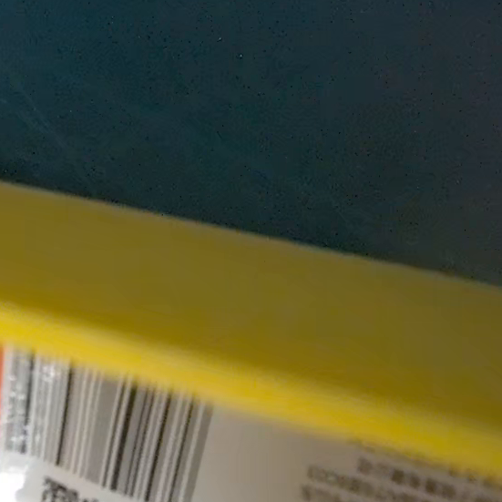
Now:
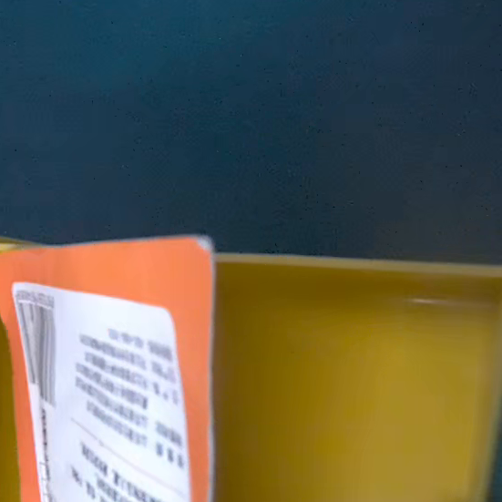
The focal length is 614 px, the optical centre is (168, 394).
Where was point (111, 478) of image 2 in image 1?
moved
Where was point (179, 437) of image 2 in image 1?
moved
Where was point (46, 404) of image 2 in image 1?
moved
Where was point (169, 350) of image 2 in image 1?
moved
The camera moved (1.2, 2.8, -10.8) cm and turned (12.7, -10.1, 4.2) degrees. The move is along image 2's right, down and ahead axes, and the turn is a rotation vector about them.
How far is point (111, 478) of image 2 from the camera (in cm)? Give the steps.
Match in image 1: it moved, so can't triangulate
Depth ≈ 10.2 cm
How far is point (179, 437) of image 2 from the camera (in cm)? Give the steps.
Match in image 1: it moved, so can't triangulate
Depth ≈ 8.3 cm
